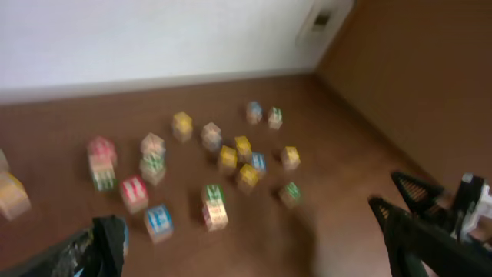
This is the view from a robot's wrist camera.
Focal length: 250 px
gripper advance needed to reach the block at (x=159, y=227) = 21 cm
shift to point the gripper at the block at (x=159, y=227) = left by 13 cm and down by 21 cm
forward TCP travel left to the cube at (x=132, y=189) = 25 cm
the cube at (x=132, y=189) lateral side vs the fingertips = left
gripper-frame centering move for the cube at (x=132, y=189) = left by 18 cm and down by 17 cm
